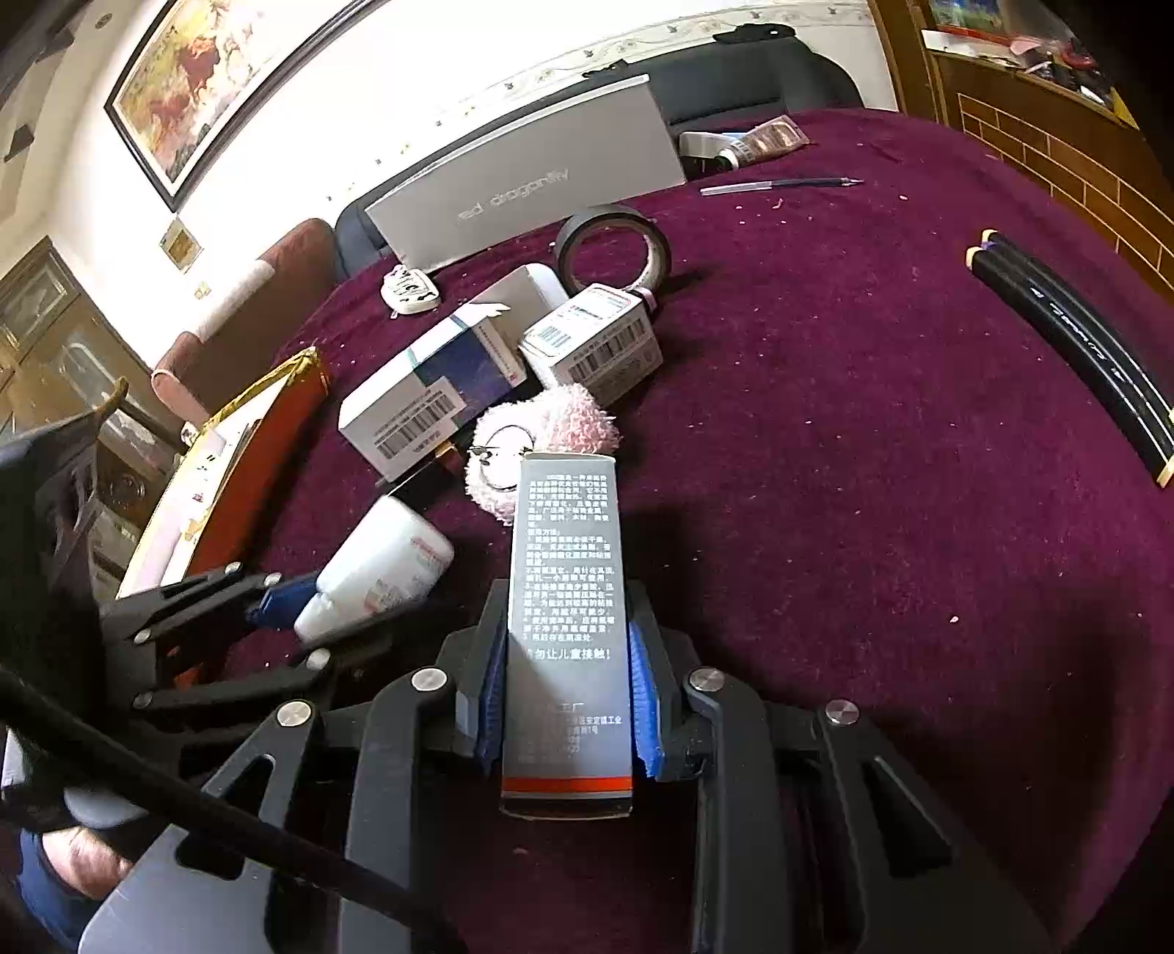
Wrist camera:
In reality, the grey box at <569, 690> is 1.0 inches wide.
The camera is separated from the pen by 9.0 inches.
